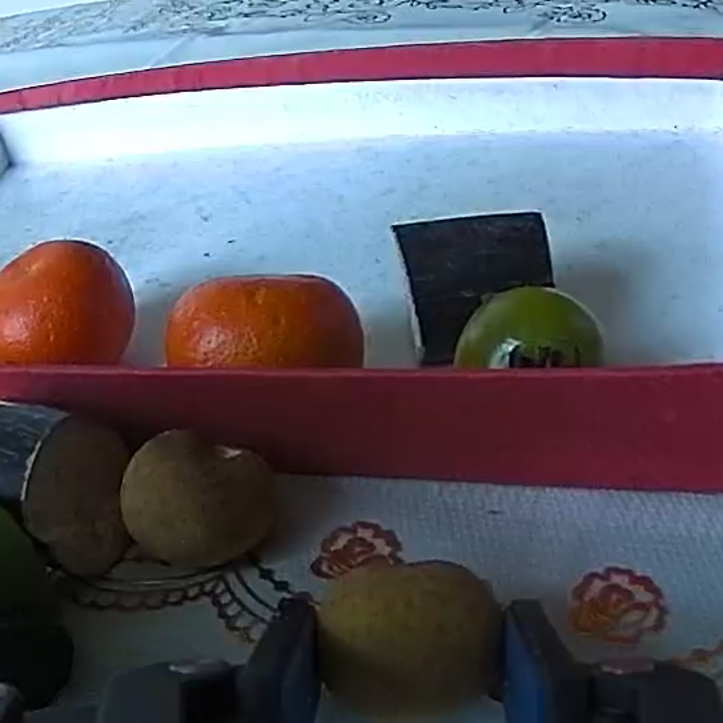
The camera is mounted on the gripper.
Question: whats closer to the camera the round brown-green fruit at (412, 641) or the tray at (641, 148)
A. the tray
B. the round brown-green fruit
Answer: B. the round brown-green fruit

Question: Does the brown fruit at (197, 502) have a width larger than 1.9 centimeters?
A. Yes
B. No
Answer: A. Yes

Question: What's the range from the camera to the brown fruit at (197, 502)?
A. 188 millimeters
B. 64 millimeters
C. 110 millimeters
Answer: A. 188 millimeters

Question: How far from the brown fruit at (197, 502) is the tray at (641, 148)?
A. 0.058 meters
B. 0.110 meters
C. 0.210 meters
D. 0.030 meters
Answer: C. 0.210 meters

